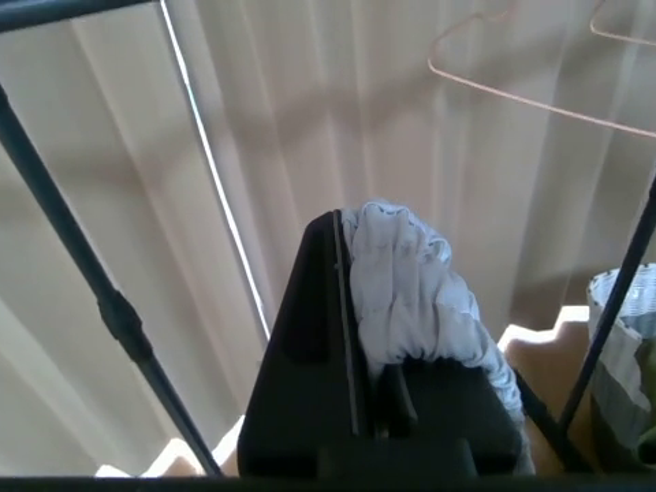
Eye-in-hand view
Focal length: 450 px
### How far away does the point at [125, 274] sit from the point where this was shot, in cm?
75.3

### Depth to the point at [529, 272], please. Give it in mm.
1088

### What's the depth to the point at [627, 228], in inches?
43.3

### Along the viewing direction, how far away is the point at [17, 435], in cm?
92.3

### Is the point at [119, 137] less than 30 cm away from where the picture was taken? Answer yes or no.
no

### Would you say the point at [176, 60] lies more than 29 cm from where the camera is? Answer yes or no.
yes

